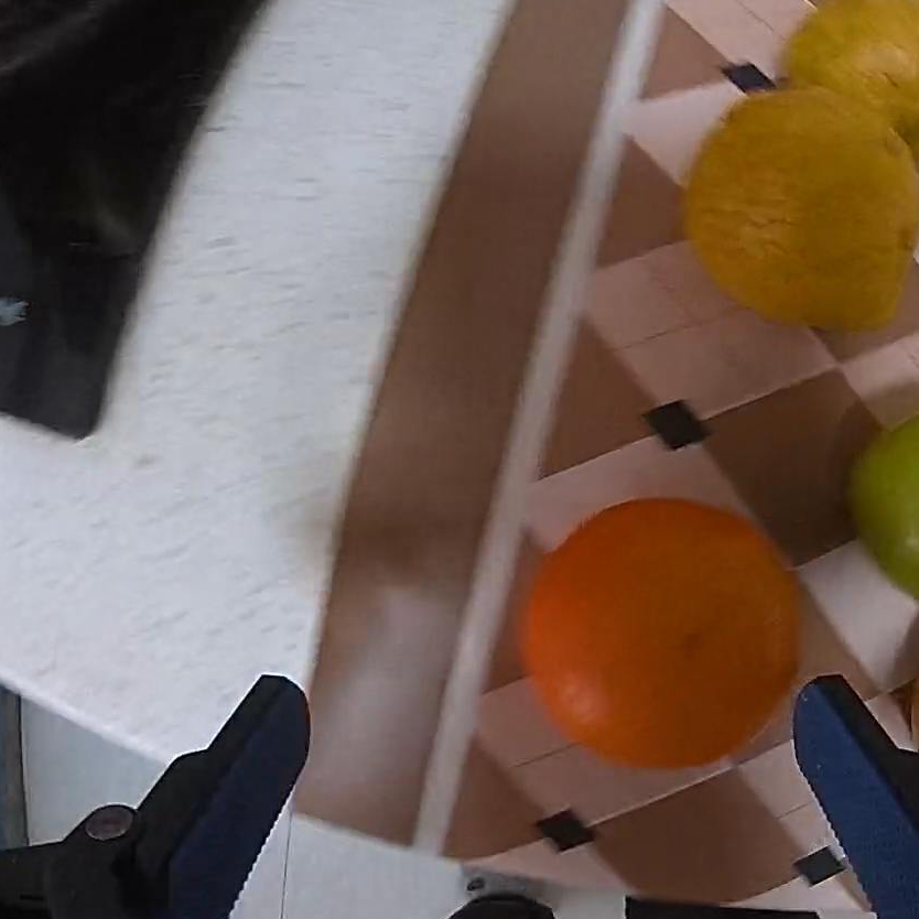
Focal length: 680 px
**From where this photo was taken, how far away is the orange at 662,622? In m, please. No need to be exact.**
0.13 m

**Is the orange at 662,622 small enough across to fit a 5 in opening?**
Yep

